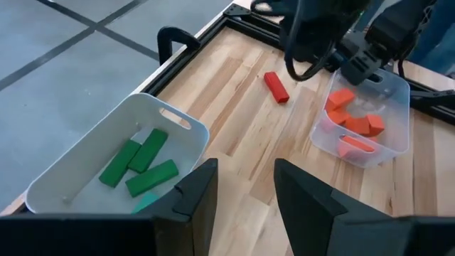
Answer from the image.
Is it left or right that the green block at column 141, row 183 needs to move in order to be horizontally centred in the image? right
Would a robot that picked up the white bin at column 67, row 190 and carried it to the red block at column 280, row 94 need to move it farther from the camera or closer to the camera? farther
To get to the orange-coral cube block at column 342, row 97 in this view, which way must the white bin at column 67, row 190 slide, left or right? right
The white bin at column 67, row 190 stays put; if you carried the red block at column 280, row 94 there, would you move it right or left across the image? left
